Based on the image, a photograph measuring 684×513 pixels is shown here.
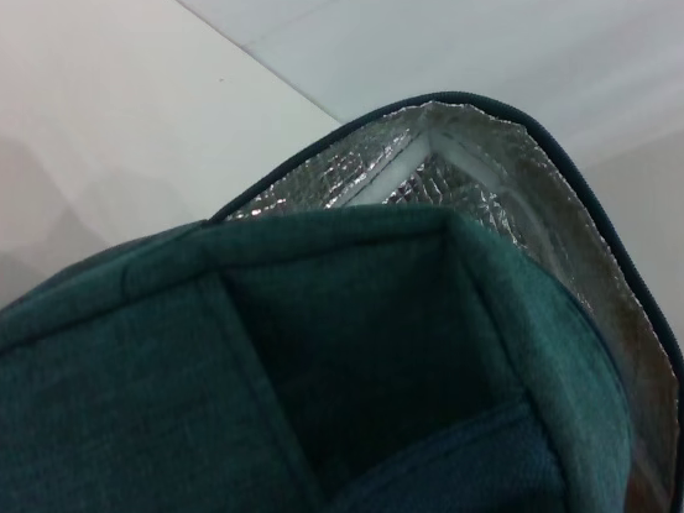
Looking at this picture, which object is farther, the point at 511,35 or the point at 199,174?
the point at 511,35

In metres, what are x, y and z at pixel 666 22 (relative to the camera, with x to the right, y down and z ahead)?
(0.347, -0.251, 0.808)

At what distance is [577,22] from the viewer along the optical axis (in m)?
0.734

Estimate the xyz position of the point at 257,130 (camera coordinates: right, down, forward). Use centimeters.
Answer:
(-6.5, -9.7, 57.8)

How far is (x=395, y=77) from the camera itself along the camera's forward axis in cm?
73.0

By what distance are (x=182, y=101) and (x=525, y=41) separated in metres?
0.407

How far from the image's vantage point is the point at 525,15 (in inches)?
26.84

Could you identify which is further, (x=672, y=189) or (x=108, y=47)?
(x=672, y=189)

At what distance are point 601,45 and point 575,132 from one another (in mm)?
345

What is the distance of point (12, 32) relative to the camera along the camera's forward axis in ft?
1.078

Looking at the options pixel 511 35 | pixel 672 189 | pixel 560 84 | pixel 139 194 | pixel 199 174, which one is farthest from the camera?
pixel 672 189

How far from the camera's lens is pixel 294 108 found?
0.684 m

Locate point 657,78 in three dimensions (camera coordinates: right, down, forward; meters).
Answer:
(0.420, -0.238, 1.004)

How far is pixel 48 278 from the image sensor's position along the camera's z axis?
0.298 metres

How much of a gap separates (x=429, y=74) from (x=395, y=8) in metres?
0.160

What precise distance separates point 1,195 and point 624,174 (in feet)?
4.317

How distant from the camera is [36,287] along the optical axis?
0.289 metres

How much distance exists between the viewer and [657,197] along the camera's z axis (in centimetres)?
141.1

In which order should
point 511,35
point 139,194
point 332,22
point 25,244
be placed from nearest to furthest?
point 25,244
point 139,194
point 332,22
point 511,35

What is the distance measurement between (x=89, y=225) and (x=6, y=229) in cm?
5.3

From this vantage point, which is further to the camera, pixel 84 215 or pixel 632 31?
pixel 632 31

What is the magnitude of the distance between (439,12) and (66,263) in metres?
0.422

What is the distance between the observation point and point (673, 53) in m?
0.922
